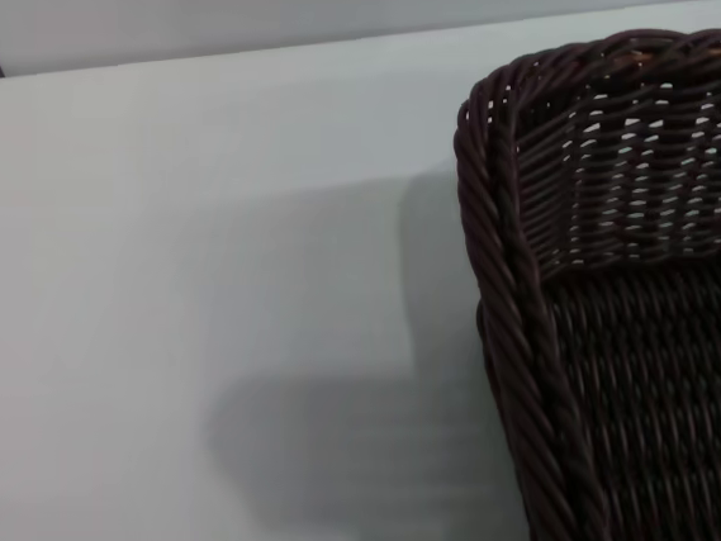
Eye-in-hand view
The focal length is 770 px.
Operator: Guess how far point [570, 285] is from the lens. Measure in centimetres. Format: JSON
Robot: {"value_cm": 37.1}
